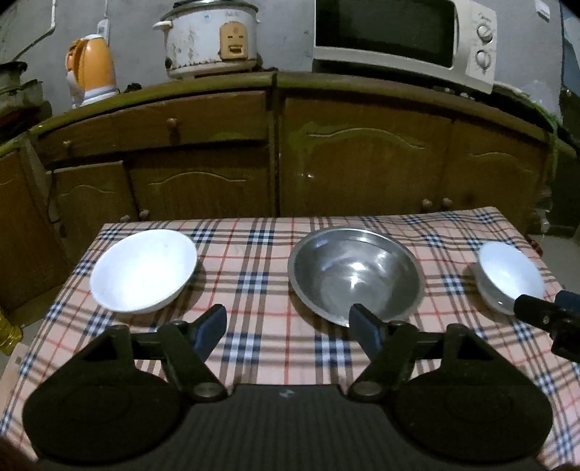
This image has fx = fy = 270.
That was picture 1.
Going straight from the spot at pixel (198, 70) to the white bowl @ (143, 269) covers 535 mm.
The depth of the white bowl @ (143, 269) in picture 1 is 351 mm.
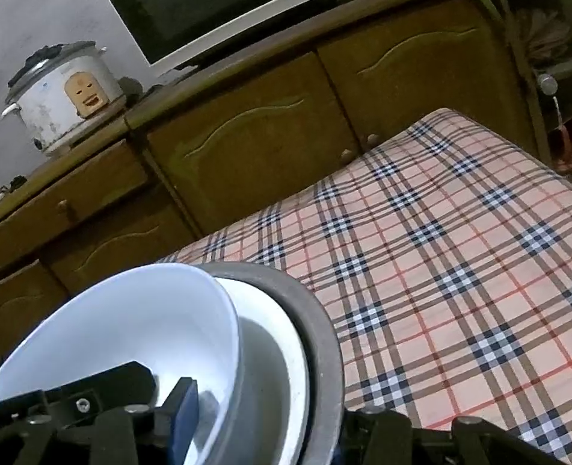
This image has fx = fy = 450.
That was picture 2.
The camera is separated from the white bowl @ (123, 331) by 161 mm.
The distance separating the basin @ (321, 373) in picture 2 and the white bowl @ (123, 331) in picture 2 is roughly 86 mm.
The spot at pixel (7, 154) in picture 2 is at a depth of 1331 mm.
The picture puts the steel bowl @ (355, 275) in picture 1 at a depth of 366 mm.
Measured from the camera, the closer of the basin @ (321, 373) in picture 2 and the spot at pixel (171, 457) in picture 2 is the spot at pixel (171, 457) in picture 2.
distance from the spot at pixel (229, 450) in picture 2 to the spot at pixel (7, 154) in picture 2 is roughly 1594 mm
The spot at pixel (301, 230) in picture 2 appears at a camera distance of 658 mm.
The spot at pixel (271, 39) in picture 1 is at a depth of 767 mm.
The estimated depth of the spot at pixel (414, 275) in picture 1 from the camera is 318 mm.
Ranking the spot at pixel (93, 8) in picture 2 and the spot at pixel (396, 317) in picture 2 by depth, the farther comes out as the spot at pixel (93, 8) in picture 2.
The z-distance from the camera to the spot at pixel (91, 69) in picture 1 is 502 mm.
